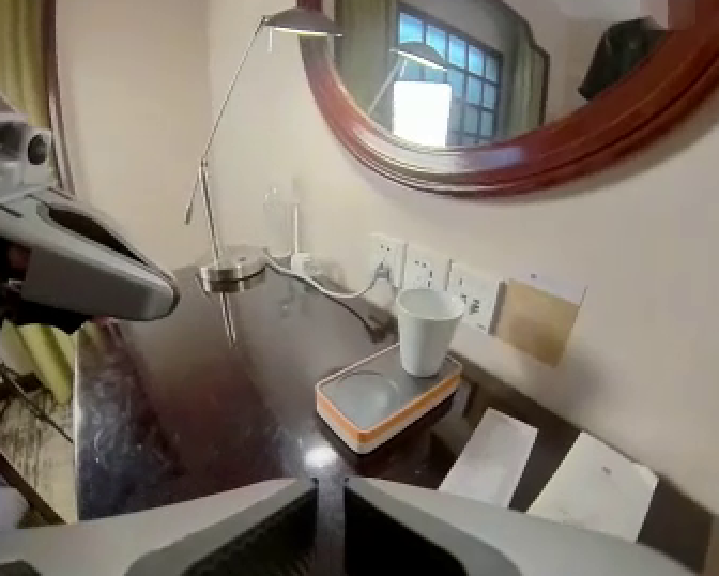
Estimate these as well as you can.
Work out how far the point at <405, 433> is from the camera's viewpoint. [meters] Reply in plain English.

Estimated at 0.36m.

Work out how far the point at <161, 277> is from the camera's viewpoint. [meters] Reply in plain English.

Around 0.15m.

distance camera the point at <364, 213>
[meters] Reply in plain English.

It's 0.64m away.

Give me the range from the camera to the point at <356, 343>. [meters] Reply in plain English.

Close to 0.53m.

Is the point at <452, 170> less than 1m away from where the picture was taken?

yes

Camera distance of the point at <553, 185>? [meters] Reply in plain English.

It's roughly 0.34m from the lens.

